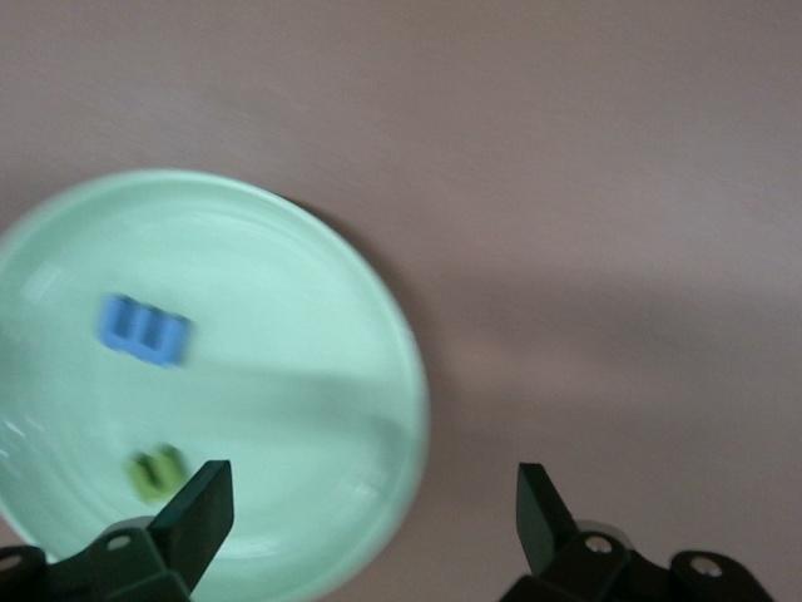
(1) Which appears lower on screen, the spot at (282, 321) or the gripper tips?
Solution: In the photo, the gripper tips appear lower than the spot at (282, 321).
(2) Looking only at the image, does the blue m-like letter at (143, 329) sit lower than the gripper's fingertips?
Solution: No.
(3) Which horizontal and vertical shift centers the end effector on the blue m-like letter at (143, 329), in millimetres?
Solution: Shift 106 mm left and 48 mm up.
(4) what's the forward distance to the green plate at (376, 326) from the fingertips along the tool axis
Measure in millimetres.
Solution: 47 mm in the pointing direction.
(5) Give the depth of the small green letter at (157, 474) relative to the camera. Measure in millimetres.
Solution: The camera is 231 mm from the small green letter at (157, 474).
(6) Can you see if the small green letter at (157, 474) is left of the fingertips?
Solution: yes
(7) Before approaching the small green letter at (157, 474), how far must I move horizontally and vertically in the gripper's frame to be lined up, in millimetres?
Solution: The alignment correction needed for the small green letter at (157, 474) in the end effector's frame is 108 mm left and 24 mm down.
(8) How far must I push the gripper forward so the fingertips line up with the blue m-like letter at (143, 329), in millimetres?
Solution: Approx. 54 mm.
